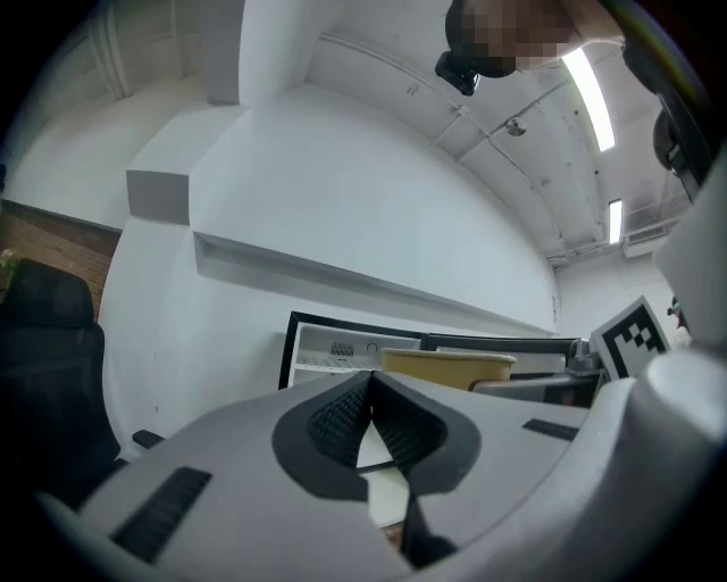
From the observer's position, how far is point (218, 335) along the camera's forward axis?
0.628 m

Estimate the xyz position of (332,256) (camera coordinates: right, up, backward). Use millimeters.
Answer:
(-150, 148, -752)

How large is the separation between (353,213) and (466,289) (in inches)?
35.72

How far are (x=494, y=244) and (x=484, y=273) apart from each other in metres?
0.469

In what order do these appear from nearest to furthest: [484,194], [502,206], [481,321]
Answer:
[481,321], [484,194], [502,206]

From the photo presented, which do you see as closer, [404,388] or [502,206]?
[404,388]

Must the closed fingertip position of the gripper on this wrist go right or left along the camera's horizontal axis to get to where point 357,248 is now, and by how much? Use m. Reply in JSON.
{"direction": "left", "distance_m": 0.049}

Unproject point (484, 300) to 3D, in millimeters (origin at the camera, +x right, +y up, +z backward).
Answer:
(933, -90, -1193)

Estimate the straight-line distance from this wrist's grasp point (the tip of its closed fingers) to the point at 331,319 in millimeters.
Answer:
331

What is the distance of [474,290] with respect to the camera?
3.780ft

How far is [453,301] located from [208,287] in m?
1.400

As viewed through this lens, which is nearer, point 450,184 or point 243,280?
point 243,280

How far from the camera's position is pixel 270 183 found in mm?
685

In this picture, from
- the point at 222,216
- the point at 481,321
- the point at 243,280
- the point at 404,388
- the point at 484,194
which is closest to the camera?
the point at 404,388

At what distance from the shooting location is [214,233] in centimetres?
55.5

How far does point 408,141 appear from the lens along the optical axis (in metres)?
1.195

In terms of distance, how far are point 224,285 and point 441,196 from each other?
5.074 ft

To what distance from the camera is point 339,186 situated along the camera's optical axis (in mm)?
832

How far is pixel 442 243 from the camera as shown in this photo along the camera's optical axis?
1082mm

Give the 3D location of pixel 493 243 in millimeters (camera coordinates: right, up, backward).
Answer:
(1265, 451, -1443)

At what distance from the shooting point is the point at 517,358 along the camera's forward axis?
0.325 m

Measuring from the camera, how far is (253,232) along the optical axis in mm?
627

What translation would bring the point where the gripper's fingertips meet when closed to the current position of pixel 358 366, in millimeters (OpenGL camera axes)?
(-34, -217, -457)

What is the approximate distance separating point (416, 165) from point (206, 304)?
163.6 cm

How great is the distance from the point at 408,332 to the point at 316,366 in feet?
0.956

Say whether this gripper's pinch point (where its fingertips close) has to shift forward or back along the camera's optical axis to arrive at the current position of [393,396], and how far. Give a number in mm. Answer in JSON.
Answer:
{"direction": "back", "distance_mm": 26}

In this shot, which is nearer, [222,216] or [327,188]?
[222,216]
